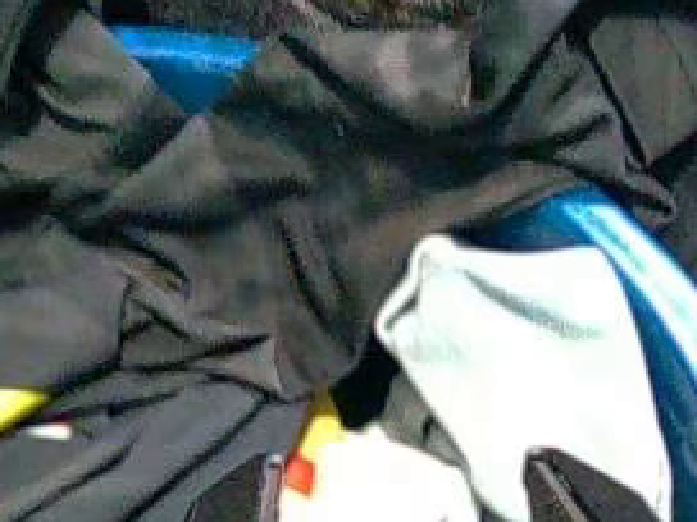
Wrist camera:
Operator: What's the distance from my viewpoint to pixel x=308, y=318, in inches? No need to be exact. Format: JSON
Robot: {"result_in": 10}
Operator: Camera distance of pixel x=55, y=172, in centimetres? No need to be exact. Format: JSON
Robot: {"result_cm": 27}
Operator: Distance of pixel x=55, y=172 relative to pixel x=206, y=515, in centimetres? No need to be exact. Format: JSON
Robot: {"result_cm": 19}
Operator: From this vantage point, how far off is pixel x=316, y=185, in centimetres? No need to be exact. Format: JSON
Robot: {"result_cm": 27}
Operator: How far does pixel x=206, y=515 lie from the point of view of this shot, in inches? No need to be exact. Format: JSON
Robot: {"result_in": 4}
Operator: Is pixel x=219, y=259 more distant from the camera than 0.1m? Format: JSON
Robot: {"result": true}
